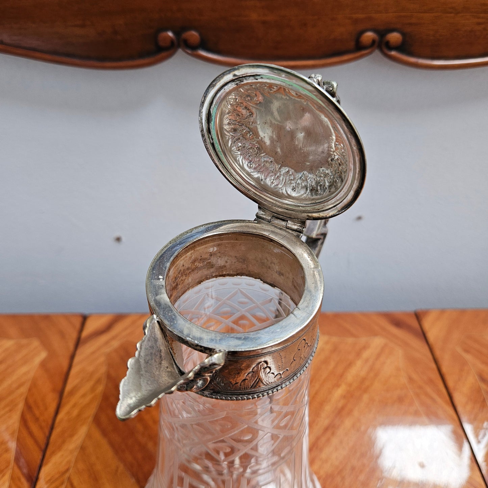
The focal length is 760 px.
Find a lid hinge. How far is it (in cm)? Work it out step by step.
Position in the image: (280, 220)
Endpoints: (256, 212), (304, 229)
Size in pixels = sqrt((304 - 256)^2 + (229 - 212)^2) = 51 px
Physical size ≈ 2.3 cm
Depth = focal length * physical size / size in pixels = 760 * 2.3 / 51 = 34.3 cm
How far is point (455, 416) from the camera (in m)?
0.424
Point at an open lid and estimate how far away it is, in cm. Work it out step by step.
Position in the image: (283, 141)
Endpoints: (211, 83), (355, 200)
Size in pixels = sqrt((355 - 211)^2 + (200 - 83)^2) = 186 px
Physical size ≈ 8.1 cm
Depth = focal length * physical size / size in pixels = 760 * 8.1 / 186 = 33.1 cm
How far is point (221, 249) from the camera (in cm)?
34.4
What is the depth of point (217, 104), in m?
0.332
